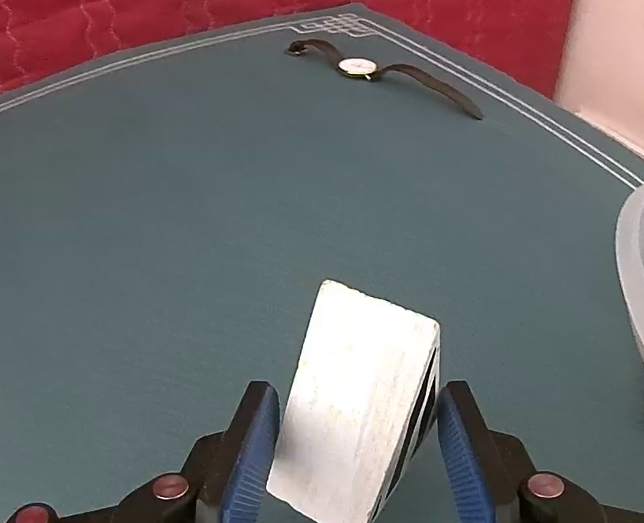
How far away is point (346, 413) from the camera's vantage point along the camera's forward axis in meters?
0.106

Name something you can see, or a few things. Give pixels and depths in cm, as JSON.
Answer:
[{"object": "wristwatch", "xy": [360, 67], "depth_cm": 36.1}, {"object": "white block", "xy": [360, 408], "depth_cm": 10.4}]

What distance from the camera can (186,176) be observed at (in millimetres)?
266

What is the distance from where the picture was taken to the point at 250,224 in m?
0.238

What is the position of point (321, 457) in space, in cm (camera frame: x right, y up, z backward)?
(-0.1, -4.6, -10.8)

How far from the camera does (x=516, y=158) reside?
0.288m

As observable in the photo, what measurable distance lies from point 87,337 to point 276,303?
0.083m

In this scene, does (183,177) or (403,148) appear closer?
(183,177)

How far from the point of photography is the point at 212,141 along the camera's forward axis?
0.292m

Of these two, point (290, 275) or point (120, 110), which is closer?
point (290, 275)

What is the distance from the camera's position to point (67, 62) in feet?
1.276

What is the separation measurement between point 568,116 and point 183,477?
1.209 ft

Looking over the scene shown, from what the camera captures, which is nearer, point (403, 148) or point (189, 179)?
point (189, 179)

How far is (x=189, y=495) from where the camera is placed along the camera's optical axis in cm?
7.6

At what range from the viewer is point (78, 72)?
15.06 inches

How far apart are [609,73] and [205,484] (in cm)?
93.6

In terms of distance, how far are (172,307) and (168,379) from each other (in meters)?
0.036

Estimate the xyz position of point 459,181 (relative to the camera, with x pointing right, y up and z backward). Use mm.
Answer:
(78, 46, -267)
